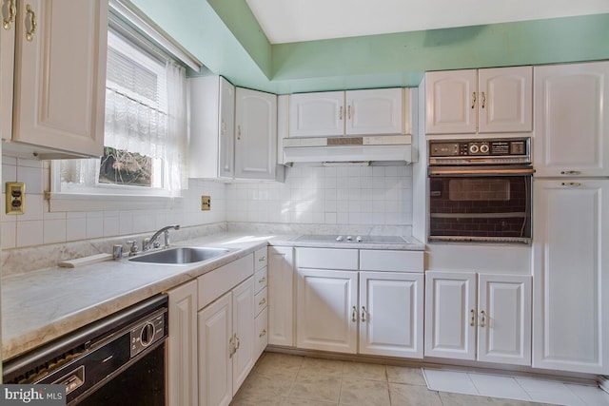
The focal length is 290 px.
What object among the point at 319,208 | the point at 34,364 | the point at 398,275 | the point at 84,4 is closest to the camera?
the point at 34,364

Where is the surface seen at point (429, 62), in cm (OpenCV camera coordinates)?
(87, -98, 203)

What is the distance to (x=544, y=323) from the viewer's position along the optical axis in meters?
1.92

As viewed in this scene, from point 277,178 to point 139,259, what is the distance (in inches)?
50.4

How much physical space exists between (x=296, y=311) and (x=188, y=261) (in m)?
0.87

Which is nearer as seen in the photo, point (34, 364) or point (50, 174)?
point (34, 364)

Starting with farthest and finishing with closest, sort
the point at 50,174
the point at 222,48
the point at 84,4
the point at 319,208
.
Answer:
the point at 319,208 > the point at 222,48 > the point at 50,174 > the point at 84,4

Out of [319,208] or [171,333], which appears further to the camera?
[319,208]

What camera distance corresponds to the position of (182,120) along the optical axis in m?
2.07

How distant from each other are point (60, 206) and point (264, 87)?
1.58 m

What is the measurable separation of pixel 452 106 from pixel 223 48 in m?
1.56

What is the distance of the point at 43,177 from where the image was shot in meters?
1.25

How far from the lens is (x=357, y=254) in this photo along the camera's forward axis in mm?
2115

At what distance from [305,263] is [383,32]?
5.76 ft

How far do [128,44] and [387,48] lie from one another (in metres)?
1.66

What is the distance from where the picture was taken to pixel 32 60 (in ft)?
2.89

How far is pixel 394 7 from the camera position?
70.9 inches

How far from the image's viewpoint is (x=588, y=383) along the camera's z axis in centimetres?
191

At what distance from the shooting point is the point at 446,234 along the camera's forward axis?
202 cm

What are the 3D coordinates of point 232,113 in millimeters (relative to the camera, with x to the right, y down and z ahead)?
(-556, -692, 2264)

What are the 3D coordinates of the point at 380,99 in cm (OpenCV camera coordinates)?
(59, -81, 228)

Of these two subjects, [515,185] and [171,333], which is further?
[515,185]

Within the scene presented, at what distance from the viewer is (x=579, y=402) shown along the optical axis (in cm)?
174
